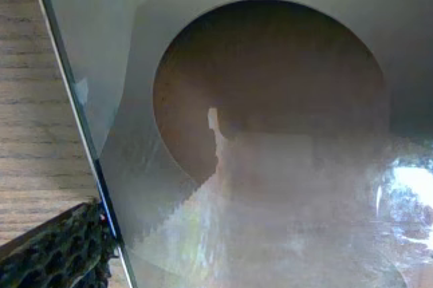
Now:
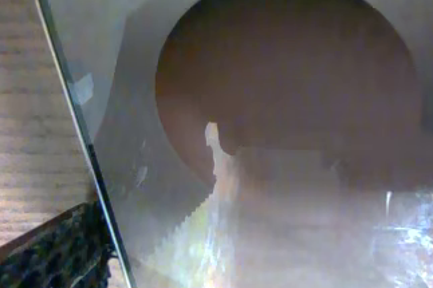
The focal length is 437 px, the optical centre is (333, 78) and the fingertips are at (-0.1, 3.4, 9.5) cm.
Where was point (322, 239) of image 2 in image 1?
[305, 231]
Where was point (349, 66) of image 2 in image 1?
[326, 76]
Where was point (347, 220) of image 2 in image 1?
[327, 214]
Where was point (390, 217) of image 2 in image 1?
[366, 211]
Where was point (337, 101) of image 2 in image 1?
[316, 107]
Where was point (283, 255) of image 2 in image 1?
[270, 246]
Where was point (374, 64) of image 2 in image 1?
[349, 75]
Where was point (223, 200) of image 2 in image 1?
[215, 198]
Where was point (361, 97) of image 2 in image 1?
[338, 104]
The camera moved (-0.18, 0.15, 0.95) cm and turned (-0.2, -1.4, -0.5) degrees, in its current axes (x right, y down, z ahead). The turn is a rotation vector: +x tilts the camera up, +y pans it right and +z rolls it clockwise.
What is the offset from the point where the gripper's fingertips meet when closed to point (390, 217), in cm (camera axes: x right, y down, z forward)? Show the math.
Same point in image 1: (366, 211)
Lens distortion: small
Corrected for the turn = (366, 211) rotated by (0.2, 1.4, 0.5) degrees = (376, 210)
Shift in x = 376 - 390 = -14 px
Pixels from centre = 376 - 333 = 43 px
Depth = (focal length * move right - pixels from centre * move ahead) / shift = (437 * (-0.18) - 43 * 0.95) / (-14) = (-78.66 - 40.85) / (-14) = -119.51 / (-14) = 8.5 cm
Right of the camera = (x - centre x) * depth / focal length = (390 - 333) * 8.5 / 437 = 1.1 cm
Down from the camera = (y - centre y) * depth / focal length = (217 - 78) * 8.5 / 437 = 2.7 cm
Offset = (right, down, depth) - fingertips = (1.1, 2.7, 8.5) - (-0.1, 3.4, 9.5) = (1.2, -0.7, -1.0) cm
Between the fingers? yes
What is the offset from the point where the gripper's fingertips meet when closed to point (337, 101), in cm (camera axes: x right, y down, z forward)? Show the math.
Same point in image 1: (316, 107)
Lens distortion: small, but there's too little parallax to triangulate reliably
Estimated depth ~ 8.3 cm
Right of the camera = (x - centre x) * depth / focal length = (337 - 333) * 8.3 / 437 = 0.1 cm
Down from the camera = (y - centre y) * depth / focal length = (101 - 78) * 8.3 / 437 = 0.4 cm
Offset = (right, down, depth) - fingertips = (0.1, 0.4, 8.3) - (-0.1, 3.4, 9.5) = (0.2, -3.0, -1.2) cm
Between the fingers? no
